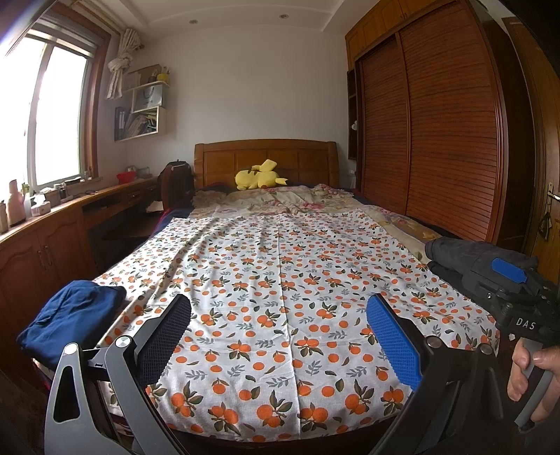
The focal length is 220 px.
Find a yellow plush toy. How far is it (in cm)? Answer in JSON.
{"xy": [261, 176], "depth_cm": 192.7}
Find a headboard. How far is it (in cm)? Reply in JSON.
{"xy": [304, 161], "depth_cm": 210.7}
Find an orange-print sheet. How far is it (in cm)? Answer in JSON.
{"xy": [279, 356], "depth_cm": 36.4}
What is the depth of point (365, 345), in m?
0.371
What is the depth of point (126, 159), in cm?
186.6
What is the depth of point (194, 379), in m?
0.291
